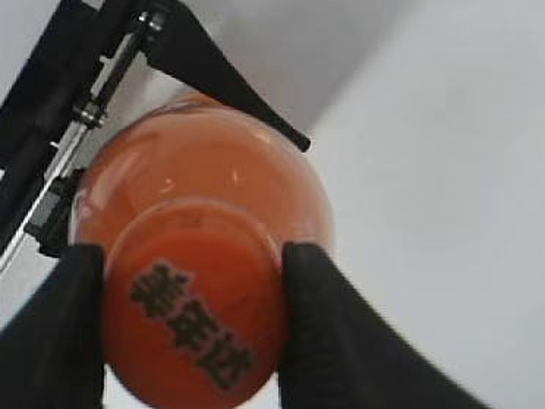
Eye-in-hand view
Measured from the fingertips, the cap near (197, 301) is 1.6 cm away.
